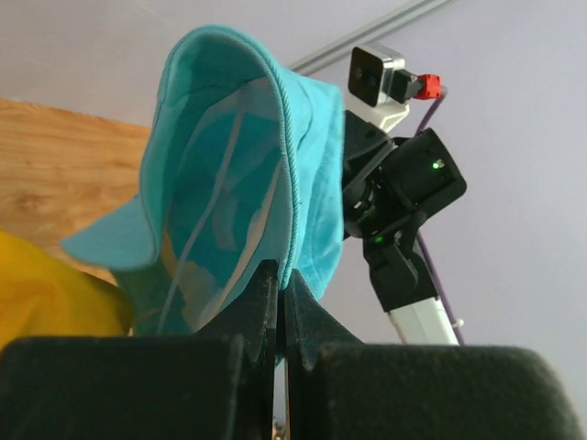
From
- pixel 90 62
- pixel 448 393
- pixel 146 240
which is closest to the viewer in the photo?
pixel 448 393

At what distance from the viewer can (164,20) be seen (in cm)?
50.6

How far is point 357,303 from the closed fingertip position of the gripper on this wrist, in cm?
75.0

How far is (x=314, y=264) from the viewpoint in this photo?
173 mm

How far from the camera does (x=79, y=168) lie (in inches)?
23.48

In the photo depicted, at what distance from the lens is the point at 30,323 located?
178 millimetres

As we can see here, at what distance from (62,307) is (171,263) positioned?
59 mm

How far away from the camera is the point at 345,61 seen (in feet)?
2.665

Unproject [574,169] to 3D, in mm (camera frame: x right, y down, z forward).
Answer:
(514, -93, 731)

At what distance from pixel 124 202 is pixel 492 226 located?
68.7 centimetres

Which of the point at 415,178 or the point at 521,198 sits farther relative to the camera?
the point at 521,198

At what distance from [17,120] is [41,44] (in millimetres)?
129

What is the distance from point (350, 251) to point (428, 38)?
450 mm

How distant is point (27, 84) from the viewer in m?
0.512

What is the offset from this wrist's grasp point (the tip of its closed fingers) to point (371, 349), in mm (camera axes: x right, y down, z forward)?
(11, -9, -115)

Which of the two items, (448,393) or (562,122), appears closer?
(448,393)

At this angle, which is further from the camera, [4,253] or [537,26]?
[537,26]

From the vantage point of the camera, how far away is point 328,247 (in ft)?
0.580

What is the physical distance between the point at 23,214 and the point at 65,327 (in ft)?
1.230

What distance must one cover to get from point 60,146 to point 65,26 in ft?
0.646

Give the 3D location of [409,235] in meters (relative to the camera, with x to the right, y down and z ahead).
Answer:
(0.109, 0.014, 0.375)

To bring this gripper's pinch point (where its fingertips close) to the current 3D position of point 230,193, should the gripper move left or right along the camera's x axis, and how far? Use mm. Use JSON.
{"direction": "left", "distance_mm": 22}

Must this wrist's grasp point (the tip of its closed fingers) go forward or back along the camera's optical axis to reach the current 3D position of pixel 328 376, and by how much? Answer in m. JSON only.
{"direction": "back", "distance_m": 0.116}

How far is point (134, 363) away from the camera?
0.107 ft

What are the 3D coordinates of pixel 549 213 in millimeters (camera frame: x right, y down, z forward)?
(481, -13, 748)

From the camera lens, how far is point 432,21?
2.515 ft

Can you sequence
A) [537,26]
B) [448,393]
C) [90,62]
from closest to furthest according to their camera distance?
[448,393] < [90,62] < [537,26]
